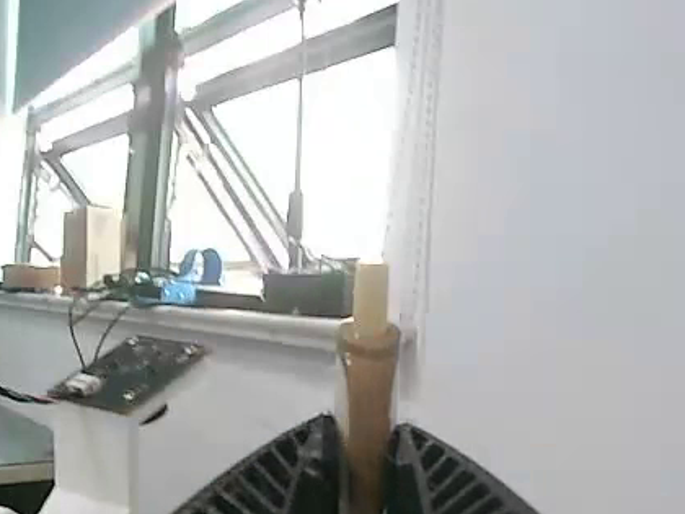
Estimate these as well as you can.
Estimate the distance between the camera and the pen at (x=366, y=385). [centimetres] 11.5 cm
Is it the spot at (x=258, y=397) or the spot at (x=612, y=82) that's closer to the camera? The spot at (x=612, y=82)
how far away is the spot at (x=242, y=260) from the camera in this shot
[centimetres] 158.9 cm
Estimate the camera's range to the spot at (x=457, y=252). [centimetres] 72.3 cm
please estimate depth for the spot at (x=284, y=126)
[centimetres] 149.5 cm
What is the depth value of the spot at (x=470, y=488)? [centimetres] 10.2 cm
